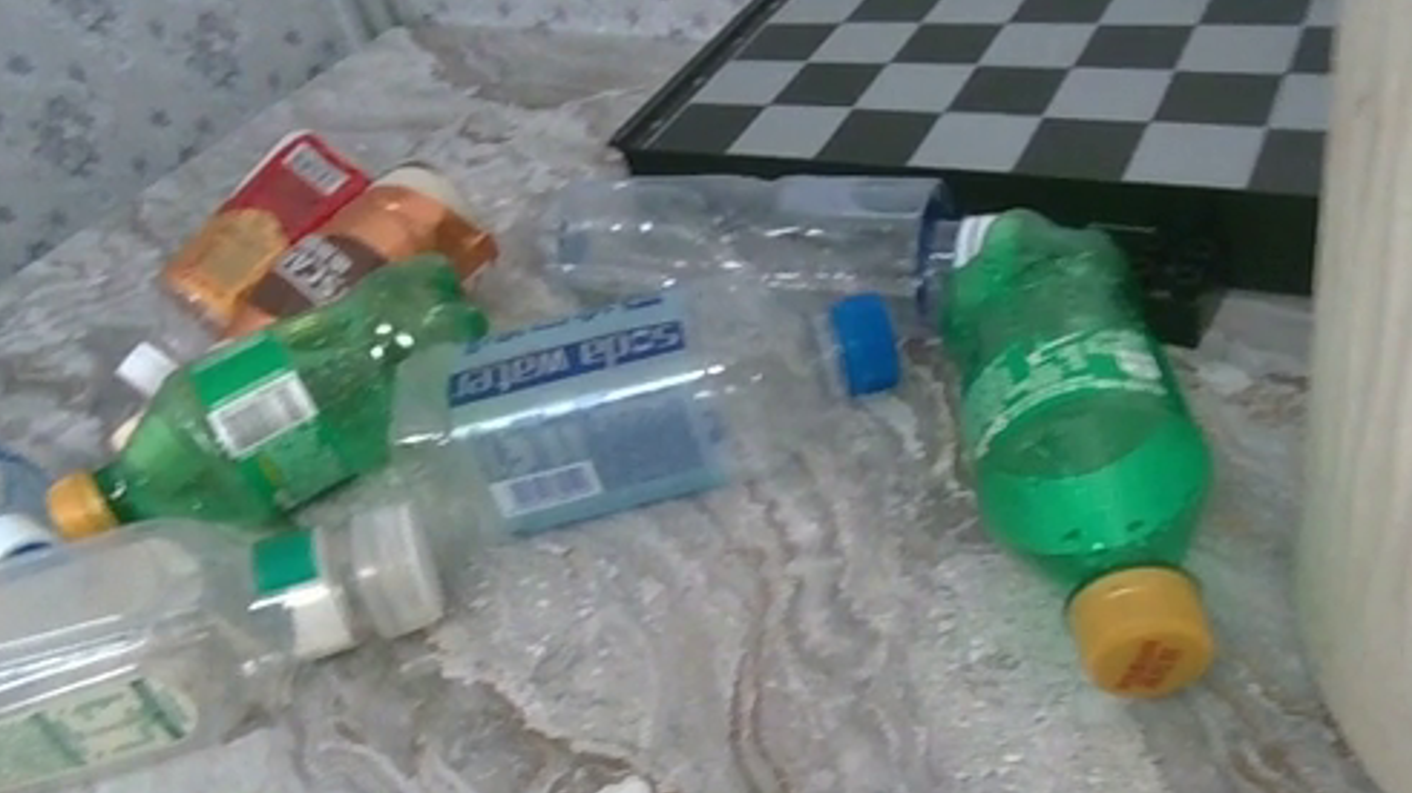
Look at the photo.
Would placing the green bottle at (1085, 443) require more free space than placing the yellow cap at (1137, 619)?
Yes

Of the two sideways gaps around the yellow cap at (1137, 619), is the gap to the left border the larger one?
Yes

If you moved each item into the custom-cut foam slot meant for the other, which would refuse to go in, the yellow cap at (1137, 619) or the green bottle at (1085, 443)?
The green bottle

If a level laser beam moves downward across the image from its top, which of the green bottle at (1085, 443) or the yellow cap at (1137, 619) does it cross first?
The green bottle

